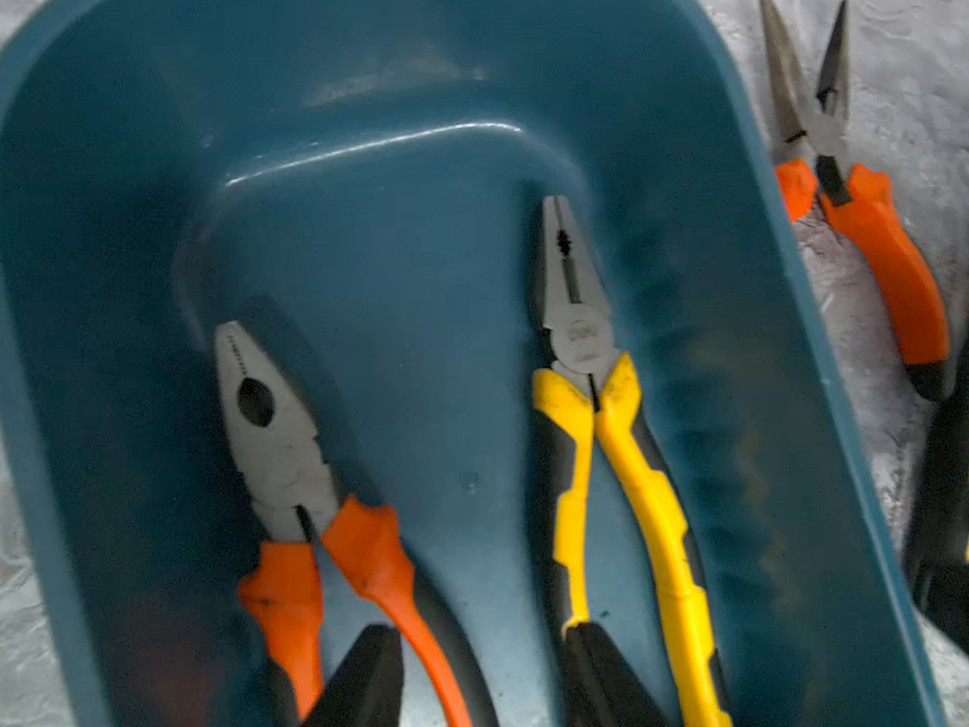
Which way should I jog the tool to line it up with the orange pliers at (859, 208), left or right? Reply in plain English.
To grasp the orange pliers at (859, 208), the jaws have to slide right.
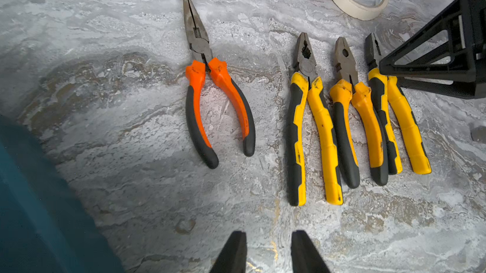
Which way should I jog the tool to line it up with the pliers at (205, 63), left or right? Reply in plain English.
To grasp the pliers at (205, 63), the jaws have to slide left.
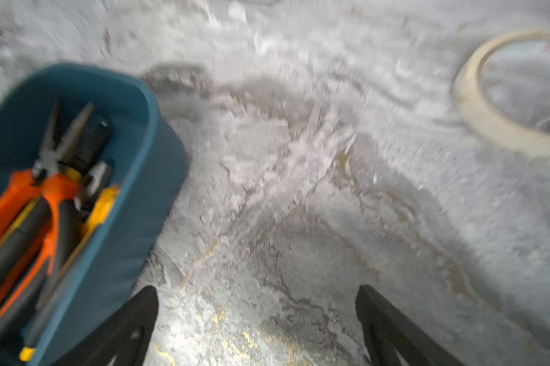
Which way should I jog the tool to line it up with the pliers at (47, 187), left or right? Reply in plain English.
To grasp the pliers at (47, 187), the jaws have to slide left.
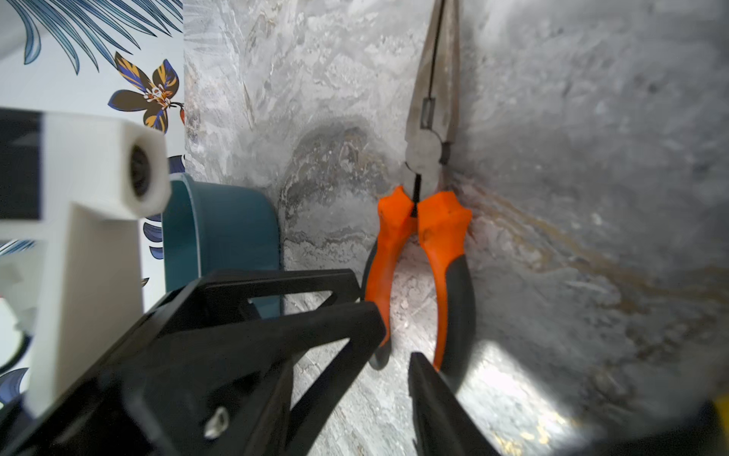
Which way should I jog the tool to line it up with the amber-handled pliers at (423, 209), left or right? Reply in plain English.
To grasp the amber-handled pliers at (423, 209), the jaws have to slide right.
